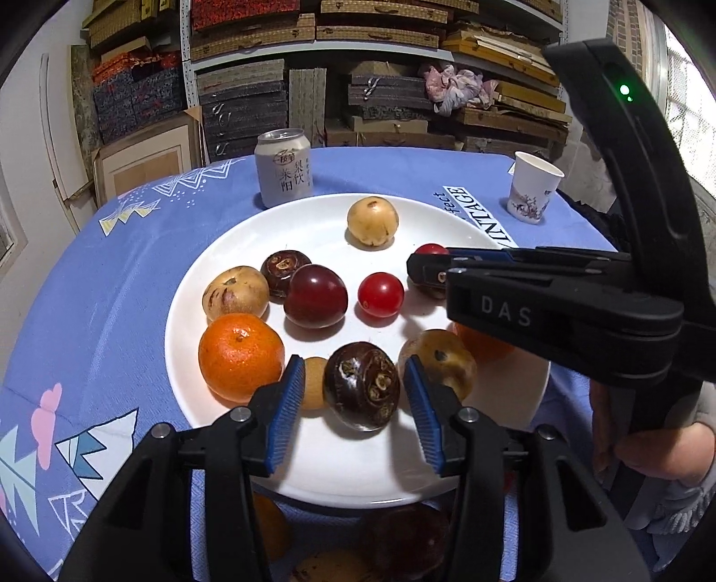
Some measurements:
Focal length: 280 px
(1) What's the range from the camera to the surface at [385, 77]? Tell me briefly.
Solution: Around 92.6 centimetres.
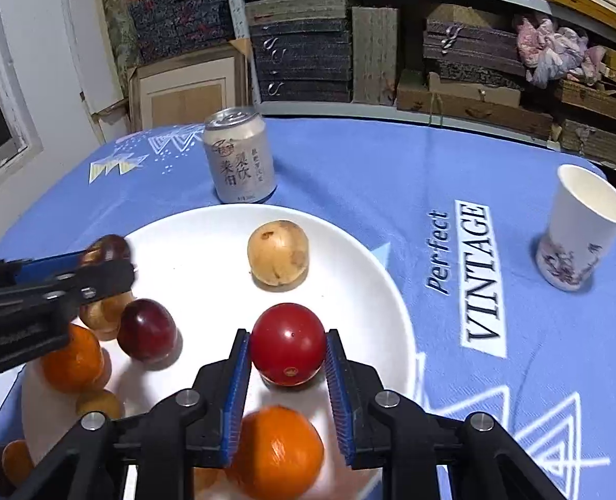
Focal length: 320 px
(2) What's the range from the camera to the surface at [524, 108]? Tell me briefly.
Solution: Around 89.9 centimetres.
